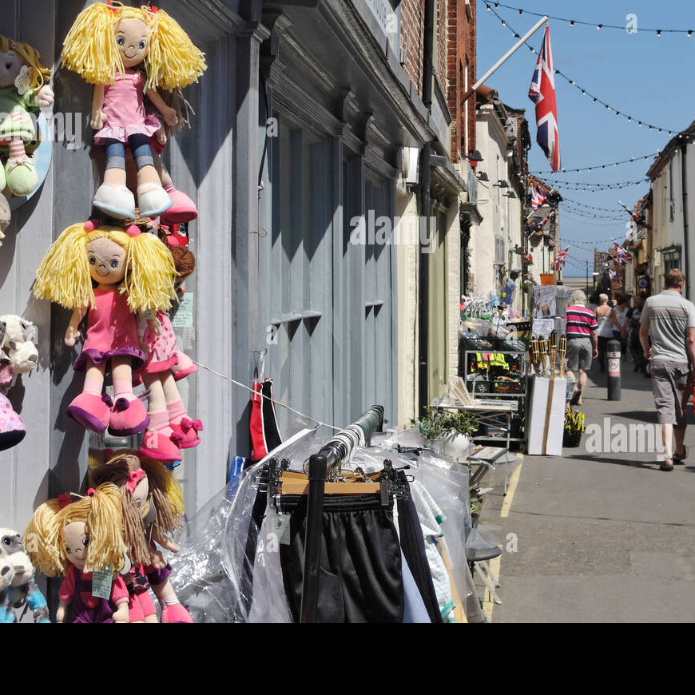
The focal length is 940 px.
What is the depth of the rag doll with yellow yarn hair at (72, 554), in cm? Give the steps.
Opposite edges: (104, 483), (103, 623)
True size ~ 35.9 cm
Size in pixels = sqrt((104 - 103)**2 + (623 - 483)**2) = 140 px
Distance from the camera = focal length * true size / size in pixels = 940 * 35.9 / 140 = 241.0 cm
